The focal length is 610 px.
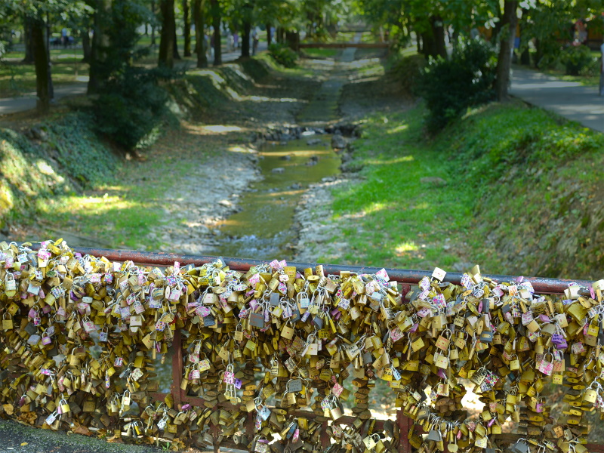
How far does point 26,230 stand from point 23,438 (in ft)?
29.1

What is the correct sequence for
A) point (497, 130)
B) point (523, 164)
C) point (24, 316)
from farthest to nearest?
point (497, 130) > point (523, 164) > point (24, 316)

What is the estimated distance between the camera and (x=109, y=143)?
17156 mm

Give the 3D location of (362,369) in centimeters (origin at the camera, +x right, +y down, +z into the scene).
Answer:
(31, 74, 315)

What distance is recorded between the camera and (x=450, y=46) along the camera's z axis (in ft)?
128

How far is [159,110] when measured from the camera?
1872 cm

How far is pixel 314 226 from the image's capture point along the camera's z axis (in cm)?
1322

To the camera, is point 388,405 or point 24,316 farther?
point 388,405

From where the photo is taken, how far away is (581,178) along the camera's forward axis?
953 centimetres

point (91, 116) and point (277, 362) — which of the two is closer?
point (277, 362)

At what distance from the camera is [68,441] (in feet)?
11.6

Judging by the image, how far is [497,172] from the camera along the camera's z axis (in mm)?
12930

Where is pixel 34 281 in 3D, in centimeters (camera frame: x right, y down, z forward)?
(-151, 31, 345)

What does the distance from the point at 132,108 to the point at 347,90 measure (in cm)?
2143

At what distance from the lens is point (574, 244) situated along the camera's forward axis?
8.29 m

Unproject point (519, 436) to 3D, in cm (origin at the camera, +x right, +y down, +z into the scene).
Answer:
(111, 107, 311)

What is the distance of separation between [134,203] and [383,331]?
462 inches

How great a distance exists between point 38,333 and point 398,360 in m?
2.10

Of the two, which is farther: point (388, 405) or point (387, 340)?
point (388, 405)

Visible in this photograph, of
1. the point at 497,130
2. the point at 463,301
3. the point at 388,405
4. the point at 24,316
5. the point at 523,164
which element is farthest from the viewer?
the point at 497,130

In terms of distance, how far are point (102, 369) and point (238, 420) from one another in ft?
2.73

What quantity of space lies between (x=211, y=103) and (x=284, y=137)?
13.7 ft

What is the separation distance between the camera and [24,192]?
1248 centimetres
